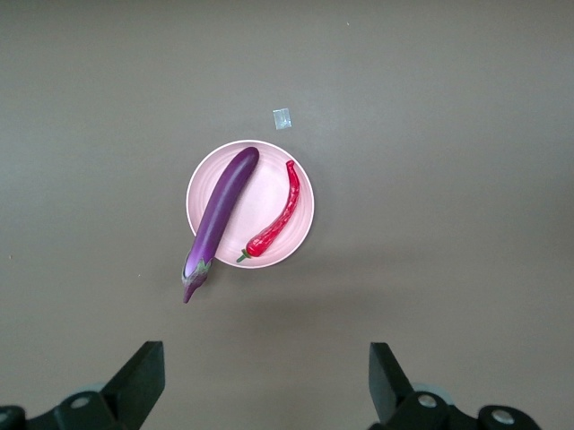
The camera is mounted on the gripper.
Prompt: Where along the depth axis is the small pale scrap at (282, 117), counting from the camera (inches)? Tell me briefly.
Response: The small pale scrap at (282, 117) lies at roughly 21.4 in from the camera.

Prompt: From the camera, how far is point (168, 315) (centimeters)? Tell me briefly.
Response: The z-distance from the camera to point (168, 315) is 58.3 cm.

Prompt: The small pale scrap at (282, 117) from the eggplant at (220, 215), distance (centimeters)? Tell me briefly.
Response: The distance from the small pale scrap at (282, 117) to the eggplant at (220, 215) is 18.1 cm.

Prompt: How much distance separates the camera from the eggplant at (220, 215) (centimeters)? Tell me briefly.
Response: Measured from the camera, the eggplant at (220, 215) is 51.4 cm away.

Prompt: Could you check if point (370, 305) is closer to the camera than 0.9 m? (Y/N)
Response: Y.

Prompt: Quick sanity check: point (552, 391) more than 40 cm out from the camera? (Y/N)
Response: Y.

